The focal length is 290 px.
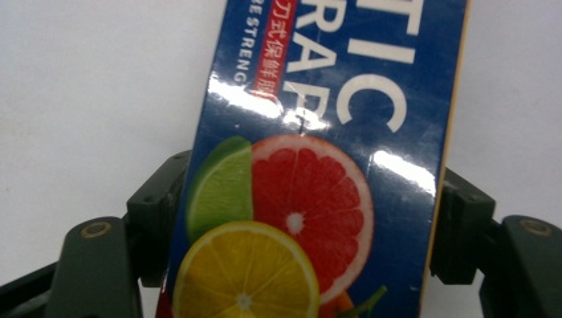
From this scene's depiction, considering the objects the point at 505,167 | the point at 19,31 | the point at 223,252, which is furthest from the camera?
the point at 19,31

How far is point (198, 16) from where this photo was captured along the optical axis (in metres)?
0.120

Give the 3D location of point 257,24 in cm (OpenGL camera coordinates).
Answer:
(-0.5, 2.8, -6.1)

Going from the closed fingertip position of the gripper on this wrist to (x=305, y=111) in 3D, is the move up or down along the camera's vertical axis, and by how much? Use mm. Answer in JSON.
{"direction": "up", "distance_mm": 17}

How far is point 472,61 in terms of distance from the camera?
10.9cm

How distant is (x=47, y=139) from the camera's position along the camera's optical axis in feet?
0.392

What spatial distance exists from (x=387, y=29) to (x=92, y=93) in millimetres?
117

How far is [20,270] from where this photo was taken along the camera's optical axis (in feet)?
0.376

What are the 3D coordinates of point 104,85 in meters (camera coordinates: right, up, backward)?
(-0.074, 0.031, -0.120)

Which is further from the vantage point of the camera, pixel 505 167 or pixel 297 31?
pixel 505 167

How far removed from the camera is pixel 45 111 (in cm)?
12.1

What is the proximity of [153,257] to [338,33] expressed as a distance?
6.9cm

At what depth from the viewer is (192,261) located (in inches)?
2.28

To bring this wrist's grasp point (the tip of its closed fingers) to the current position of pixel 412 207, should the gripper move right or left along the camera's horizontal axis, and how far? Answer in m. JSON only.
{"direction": "right", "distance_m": 0.017}

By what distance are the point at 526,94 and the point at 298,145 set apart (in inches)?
3.96

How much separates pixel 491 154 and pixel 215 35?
116mm

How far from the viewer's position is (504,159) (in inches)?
4.16

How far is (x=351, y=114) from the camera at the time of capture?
0.206 feet

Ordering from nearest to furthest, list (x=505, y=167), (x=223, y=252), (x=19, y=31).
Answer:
1. (x=223, y=252)
2. (x=505, y=167)
3. (x=19, y=31)

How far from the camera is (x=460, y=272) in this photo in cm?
7.0

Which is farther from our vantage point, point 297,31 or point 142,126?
point 142,126

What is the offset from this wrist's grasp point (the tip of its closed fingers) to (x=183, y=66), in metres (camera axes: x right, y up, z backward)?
(-0.049, 0.044, -0.005)

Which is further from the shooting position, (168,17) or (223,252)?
(168,17)

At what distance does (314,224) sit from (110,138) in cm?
9.9

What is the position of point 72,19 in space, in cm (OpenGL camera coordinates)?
(-9.1, 6.1, -12.5)

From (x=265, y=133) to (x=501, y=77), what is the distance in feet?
0.336

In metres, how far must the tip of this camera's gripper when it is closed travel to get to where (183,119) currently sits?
0.053
